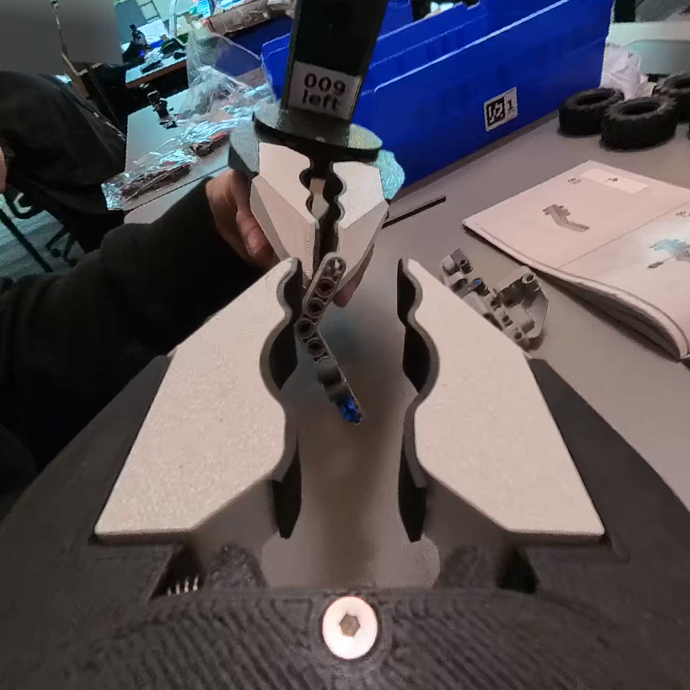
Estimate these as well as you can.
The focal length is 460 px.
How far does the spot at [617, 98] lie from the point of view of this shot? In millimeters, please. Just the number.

398

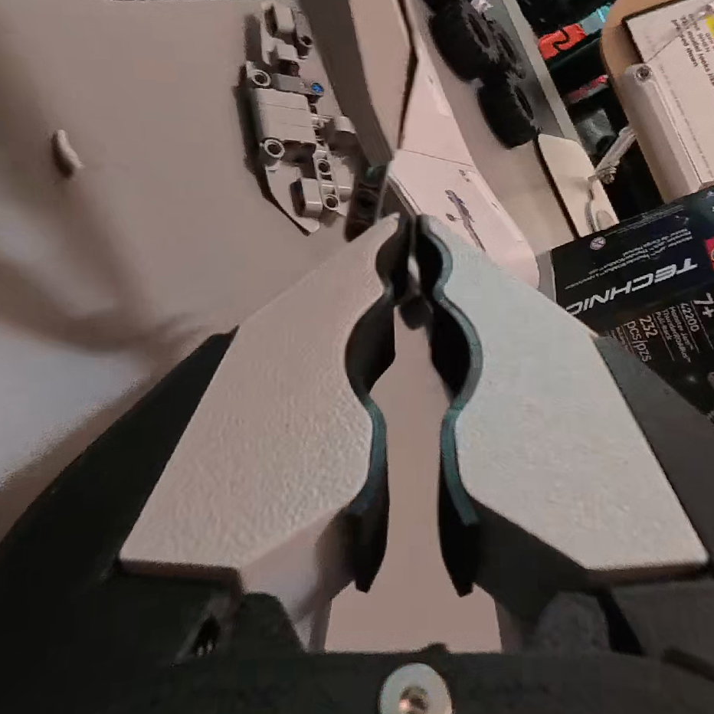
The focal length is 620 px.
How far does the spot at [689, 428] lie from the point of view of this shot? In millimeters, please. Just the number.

78

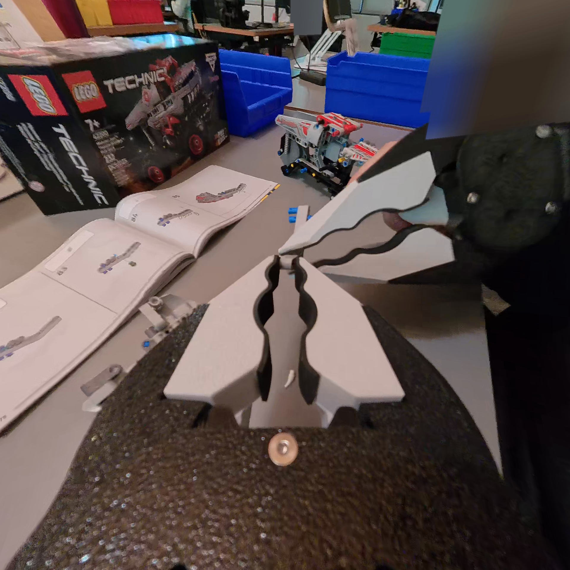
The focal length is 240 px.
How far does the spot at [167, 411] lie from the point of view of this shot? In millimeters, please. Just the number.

60

